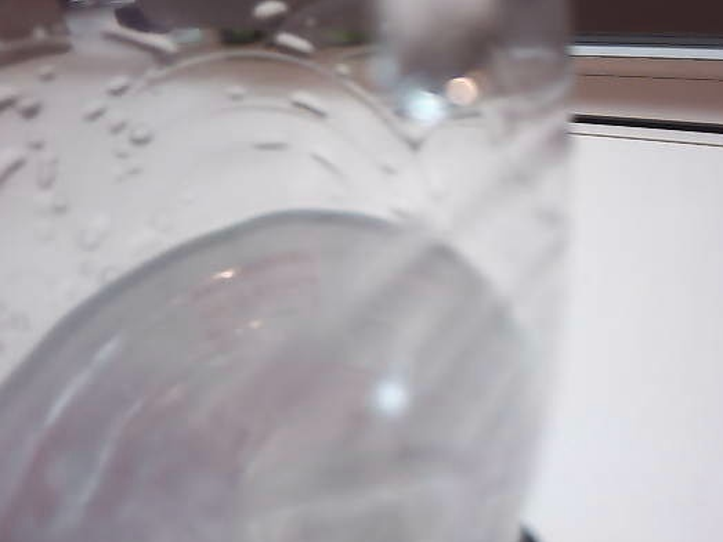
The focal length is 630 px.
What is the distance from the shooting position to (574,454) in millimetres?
201

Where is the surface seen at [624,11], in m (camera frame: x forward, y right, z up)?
(0.463, 0.198, 0.195)

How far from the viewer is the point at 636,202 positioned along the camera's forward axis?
12.50 inches

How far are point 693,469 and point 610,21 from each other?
15.33 inches

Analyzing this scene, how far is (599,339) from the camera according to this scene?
241 mm

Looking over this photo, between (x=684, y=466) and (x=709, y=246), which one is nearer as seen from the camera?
(x=684, y=466)

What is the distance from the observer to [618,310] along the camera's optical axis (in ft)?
0.831

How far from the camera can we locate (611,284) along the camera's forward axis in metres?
0.267

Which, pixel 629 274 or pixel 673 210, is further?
pixel 673 210

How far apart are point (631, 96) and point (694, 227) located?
0.174m

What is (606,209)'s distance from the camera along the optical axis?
31.6cm

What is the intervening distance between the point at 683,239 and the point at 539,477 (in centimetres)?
15.1

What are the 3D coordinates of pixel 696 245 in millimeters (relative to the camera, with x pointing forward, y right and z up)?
(280, 152, 12)

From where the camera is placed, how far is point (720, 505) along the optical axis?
178 millimetres

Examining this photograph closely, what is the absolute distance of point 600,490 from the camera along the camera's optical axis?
0.621 ft

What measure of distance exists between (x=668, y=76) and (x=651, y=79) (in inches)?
0.48

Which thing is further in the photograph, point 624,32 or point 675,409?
point 624,32

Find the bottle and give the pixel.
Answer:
(223,347)
